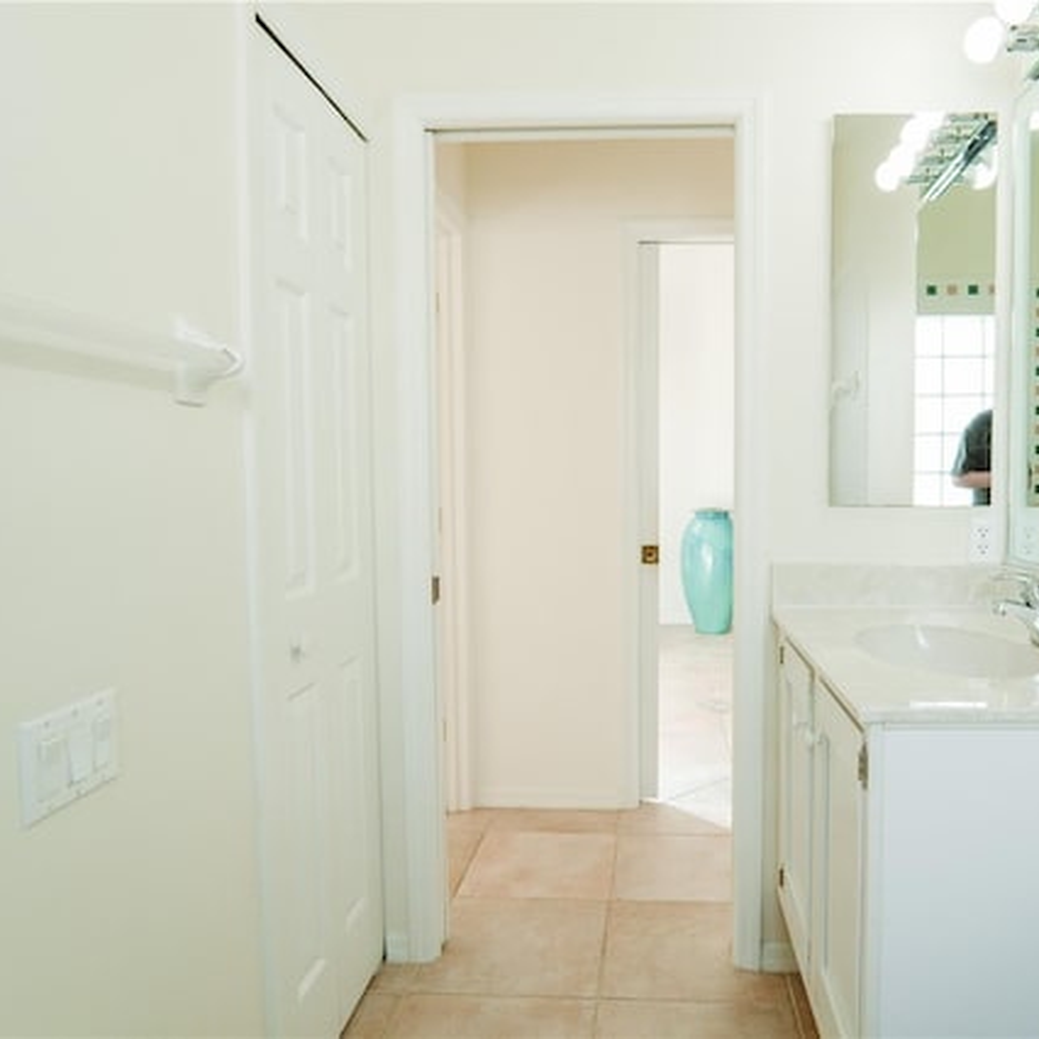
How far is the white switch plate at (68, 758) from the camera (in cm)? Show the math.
Edges: (114, 691), (24, 824)
Actual size ≈ 19.1 cm
Apparent size = √((114 - 24)² + (824 - 691)²) = 161 px
Focal length ≈ 780 px
Distance = focal length · actual size / apparent size = 780 · 19.1 / 161 = 92.5 cm
